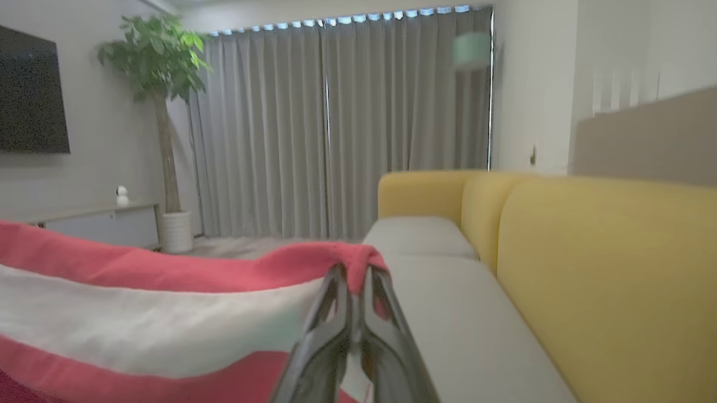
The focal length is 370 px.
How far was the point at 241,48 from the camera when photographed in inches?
152.30

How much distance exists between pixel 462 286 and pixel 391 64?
296.4 centimetres

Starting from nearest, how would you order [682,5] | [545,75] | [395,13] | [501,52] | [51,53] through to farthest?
[682,5] → [545,75] → [51,53] → [501,52] → [395,13]

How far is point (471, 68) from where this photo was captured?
310.4 centimetres

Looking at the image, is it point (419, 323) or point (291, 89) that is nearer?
point (419, 323)

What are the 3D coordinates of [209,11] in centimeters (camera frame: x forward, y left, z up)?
(383.5, 147.6, 187.4)

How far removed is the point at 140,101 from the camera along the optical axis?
3304 millimetres

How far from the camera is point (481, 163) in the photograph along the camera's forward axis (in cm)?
357.5

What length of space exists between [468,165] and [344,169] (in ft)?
3.948

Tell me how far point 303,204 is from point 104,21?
87.31 inches

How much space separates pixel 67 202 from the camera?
8.365 ft

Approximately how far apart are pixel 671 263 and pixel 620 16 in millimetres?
1473

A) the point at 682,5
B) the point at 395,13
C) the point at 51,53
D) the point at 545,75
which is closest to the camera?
the point at 682,5

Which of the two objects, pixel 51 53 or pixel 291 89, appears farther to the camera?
pixel 291 89

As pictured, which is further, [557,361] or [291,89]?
[291,89]

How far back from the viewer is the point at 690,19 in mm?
1275

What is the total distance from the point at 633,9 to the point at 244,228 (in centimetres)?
358.1

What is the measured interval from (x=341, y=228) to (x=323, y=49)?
1.753m

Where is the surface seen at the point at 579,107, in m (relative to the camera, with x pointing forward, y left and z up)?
(1.572, -0.908, 0.382)

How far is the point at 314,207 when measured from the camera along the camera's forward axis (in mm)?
3873

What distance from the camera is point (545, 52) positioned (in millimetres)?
1957

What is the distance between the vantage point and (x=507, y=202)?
4.596ft

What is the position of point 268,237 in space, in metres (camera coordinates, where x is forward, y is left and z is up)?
(3.955, 0.971, -0.386)
